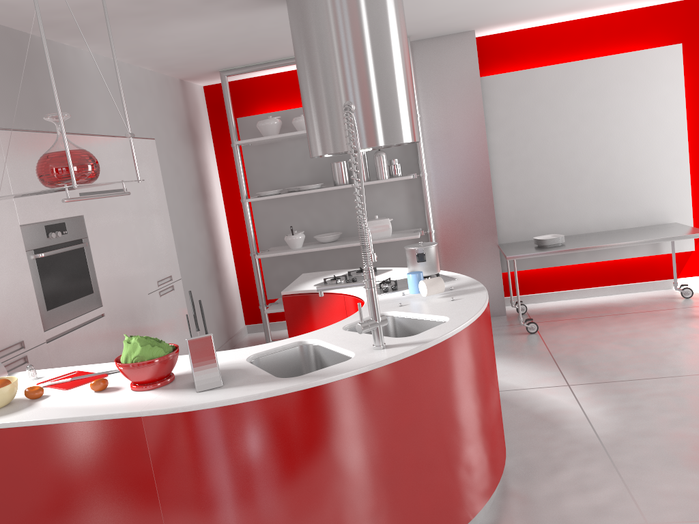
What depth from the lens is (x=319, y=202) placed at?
5.84 meters

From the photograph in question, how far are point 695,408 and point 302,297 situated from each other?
2287mm

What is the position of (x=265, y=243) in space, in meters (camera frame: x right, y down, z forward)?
(-0.83, -0.18, 5.99)

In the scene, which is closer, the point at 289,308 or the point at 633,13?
the point at 289,308

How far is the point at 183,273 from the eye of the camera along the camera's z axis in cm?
516

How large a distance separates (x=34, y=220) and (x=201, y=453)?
6.81 ft

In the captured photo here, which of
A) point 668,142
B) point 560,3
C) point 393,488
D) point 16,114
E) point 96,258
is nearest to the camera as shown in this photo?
point 393,488

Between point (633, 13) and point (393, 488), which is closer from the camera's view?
point (393, 488)

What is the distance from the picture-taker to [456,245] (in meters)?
5.65

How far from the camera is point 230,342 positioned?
19.6ft

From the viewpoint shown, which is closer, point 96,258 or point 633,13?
point 96,258

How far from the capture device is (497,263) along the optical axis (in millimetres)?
5622

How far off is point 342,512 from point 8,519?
1.17m

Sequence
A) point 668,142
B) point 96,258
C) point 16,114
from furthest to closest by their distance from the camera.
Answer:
point 668,142 > point 96,258 > point 16,114

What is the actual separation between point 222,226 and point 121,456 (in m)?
4.32

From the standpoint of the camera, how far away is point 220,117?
6142 mm

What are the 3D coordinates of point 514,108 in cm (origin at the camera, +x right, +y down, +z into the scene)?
(148, -138, 544)

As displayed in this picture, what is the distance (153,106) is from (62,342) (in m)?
2.31

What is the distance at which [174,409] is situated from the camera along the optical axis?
1955 millimetres

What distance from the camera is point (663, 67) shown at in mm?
5207

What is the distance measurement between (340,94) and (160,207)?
2.30 m

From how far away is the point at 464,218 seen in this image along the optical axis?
5.60 m

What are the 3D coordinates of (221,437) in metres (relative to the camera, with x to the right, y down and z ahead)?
(-0.42, 0.57, 1.97)
